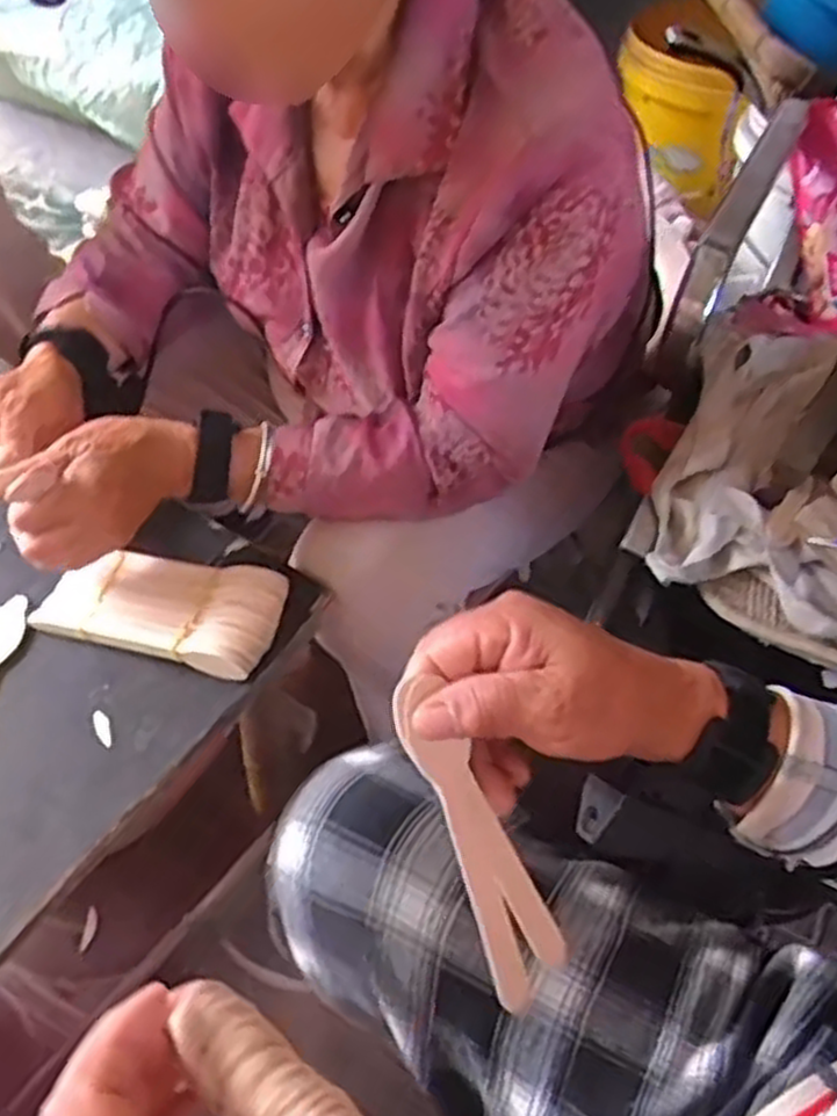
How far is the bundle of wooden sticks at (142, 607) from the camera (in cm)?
61.6
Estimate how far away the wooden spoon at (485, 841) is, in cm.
37.9
